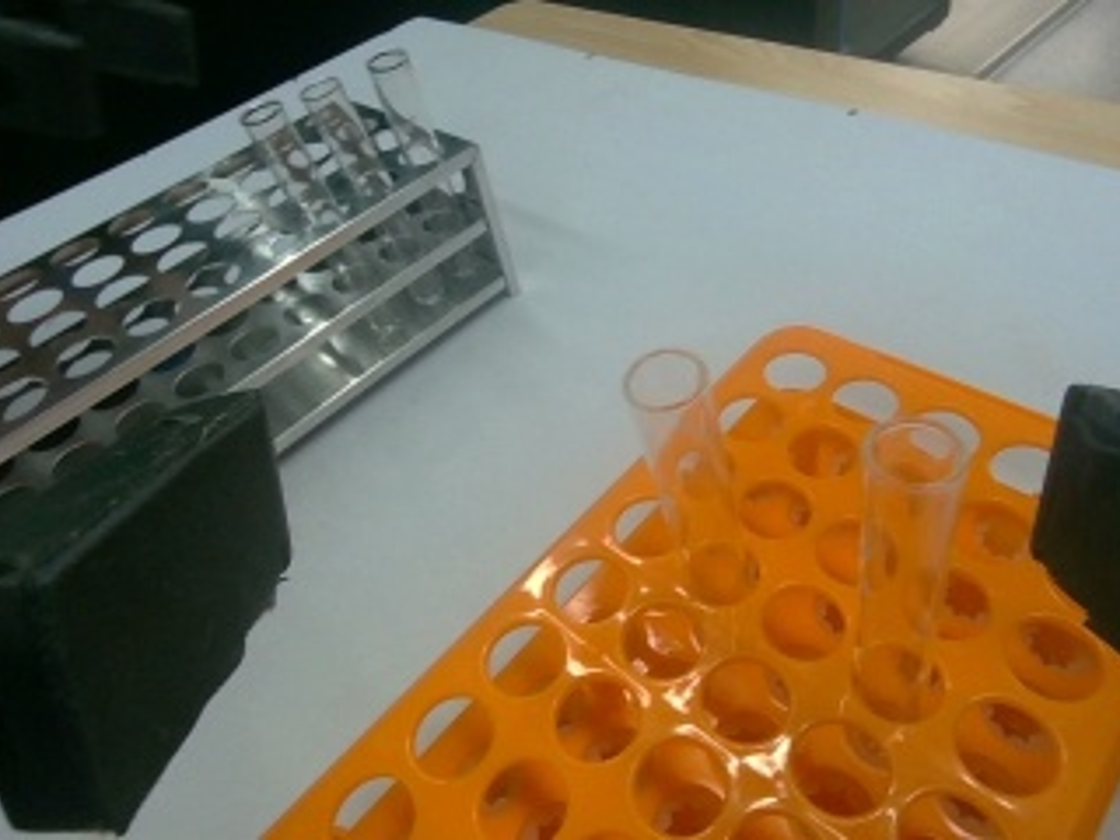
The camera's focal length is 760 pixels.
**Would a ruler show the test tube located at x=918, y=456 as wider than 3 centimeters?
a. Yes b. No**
b

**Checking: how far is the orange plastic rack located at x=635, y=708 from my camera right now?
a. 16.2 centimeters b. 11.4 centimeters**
a

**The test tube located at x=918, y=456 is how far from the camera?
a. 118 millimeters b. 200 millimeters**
a

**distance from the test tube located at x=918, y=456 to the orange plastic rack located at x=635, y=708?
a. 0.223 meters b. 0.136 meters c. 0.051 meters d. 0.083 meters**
d

